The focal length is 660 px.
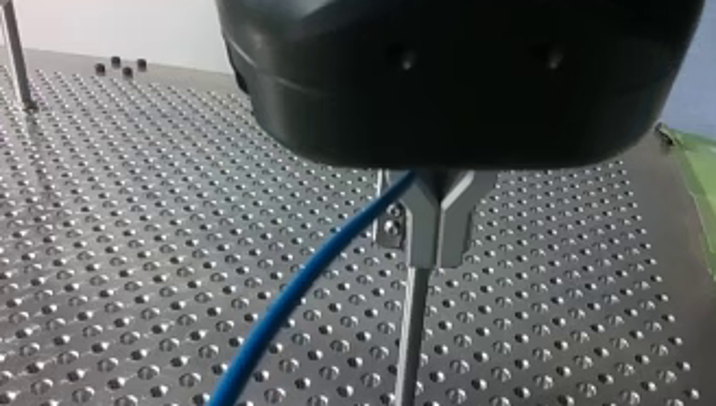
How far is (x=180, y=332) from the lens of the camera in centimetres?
33.5

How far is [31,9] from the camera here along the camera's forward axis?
4.015ft

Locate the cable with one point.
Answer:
(289,306)

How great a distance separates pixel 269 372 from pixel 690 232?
31.2cm

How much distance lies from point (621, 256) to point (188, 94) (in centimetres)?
42.5

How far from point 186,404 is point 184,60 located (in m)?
0.997

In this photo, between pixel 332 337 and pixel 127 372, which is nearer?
pixel 127 372

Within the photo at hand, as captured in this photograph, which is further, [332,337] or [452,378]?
[332,337]

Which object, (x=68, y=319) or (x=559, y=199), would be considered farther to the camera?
(x=559, y=199)

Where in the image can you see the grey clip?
(431, 219)

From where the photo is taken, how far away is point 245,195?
0.472 metres

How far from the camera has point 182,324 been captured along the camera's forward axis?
345mm

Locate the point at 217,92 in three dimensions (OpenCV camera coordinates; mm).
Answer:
(-137, -107, 657)

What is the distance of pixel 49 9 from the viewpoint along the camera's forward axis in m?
1.216

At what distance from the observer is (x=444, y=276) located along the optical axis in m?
0.388

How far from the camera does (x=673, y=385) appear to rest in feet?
1.031

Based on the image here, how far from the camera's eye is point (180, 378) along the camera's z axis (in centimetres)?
30.6

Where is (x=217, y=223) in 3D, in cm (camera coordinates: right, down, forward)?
(-9.1, 1.3, 43.2)

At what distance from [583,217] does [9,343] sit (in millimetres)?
359
